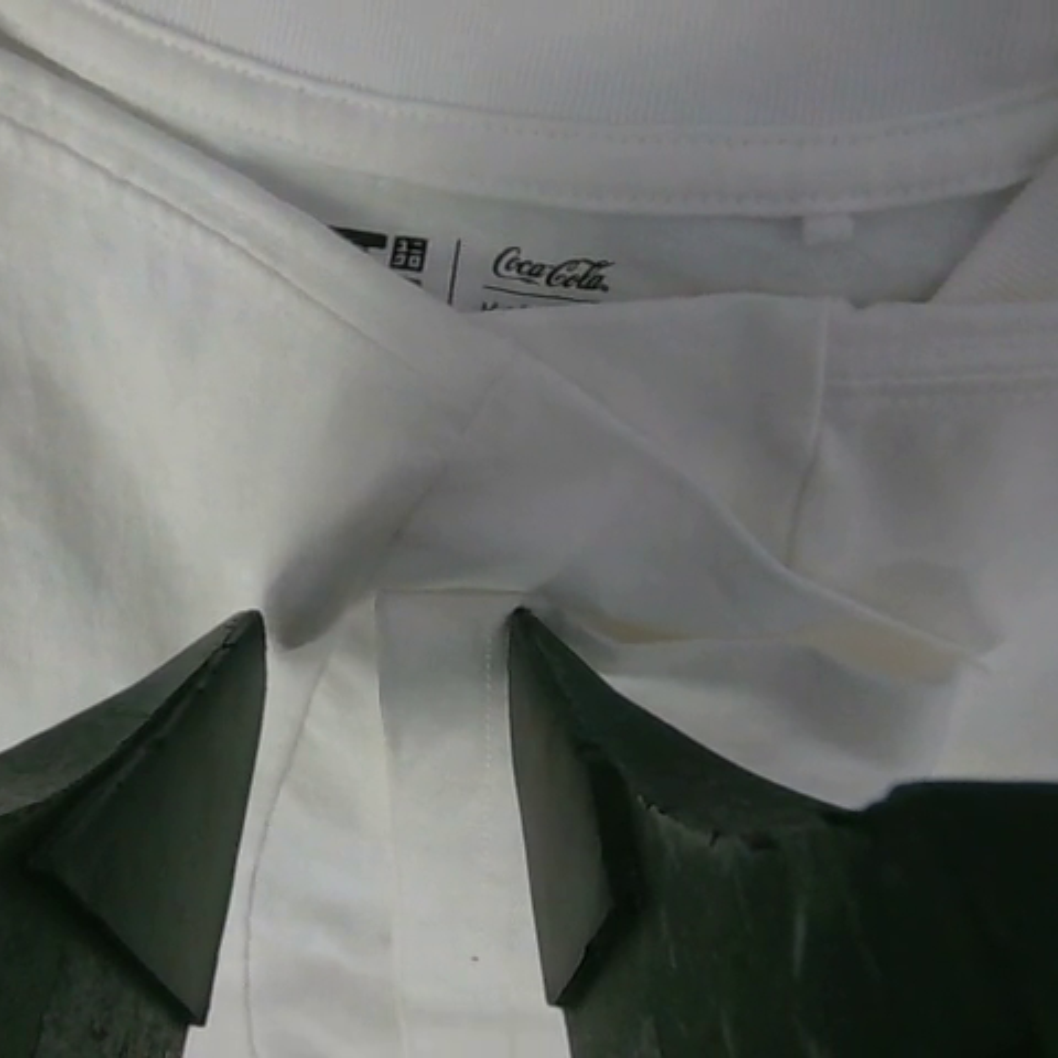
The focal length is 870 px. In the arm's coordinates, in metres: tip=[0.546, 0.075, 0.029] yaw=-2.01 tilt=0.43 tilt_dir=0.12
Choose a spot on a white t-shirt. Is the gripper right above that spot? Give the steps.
White t-shirt: at (120, 285)
Spot straight below the gripper: (387, 624)
Offset right in the picture ≈ -0.040 m
Offset up in the picture ≈ 0.056 m
Picture right, in the arm's axes = (cos(yaw), sin(yaw)) = (cos(-2.01), sin(-2.01)) = (-0.425, -0.905)
Picture up, in the arm's axes = (-sin(yaw), cos(yaw)) = (0.905, -0.425)
Move = offset right × picture right + offset up × picture up = -0.040 × (-0.425, -0.905) + 0.056 × (0.905, -0.425) = (0.068, 0.012) m
Goal = tip + move = (0.546, 0.075) + (0.068, 0.012) = (0.614, 0.087) m
Distance to move = √(0.068² + 0.012²) = 0.069 m
Lined up (within 0.02 m)? 0.069 ≥ 0.02, so no
